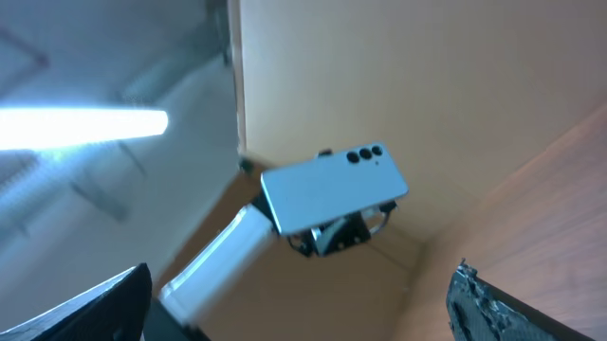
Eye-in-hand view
Tell me how much farther the gripper must advance to line up with the phone seen at <321, 188>.
Approximately 20.5 centimetres.
which way to nudge the arm for the phone seen at <321, 188>, left or right
Right.
